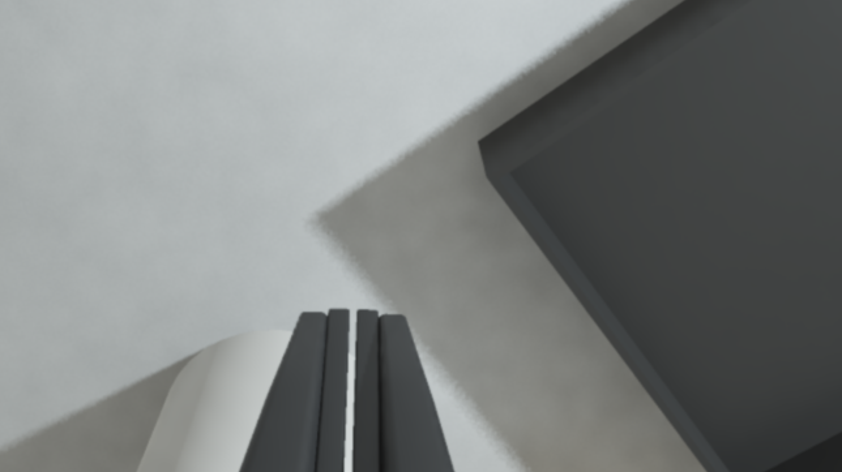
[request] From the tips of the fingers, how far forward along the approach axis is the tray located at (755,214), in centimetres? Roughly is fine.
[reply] 16 cm
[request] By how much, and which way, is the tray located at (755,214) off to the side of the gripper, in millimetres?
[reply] right by 115 mm
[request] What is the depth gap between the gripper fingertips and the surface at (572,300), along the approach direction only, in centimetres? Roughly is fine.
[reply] 16 cm
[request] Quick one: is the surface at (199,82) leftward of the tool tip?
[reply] yes
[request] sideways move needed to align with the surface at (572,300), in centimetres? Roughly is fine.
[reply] right by 7 cm
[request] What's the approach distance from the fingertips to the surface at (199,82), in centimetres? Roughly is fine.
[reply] 17 cm
